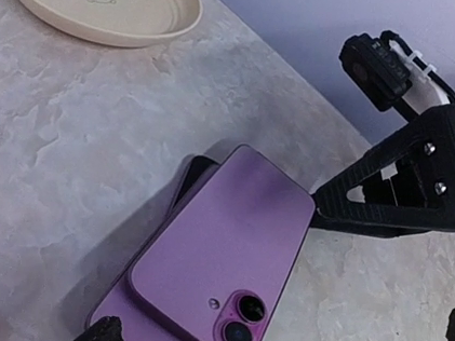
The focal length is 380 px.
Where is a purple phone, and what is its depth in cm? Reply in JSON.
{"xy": [213, 274], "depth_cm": 17.8}
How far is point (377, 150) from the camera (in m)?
0.195
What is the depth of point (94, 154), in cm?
21.3
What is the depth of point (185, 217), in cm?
19.2
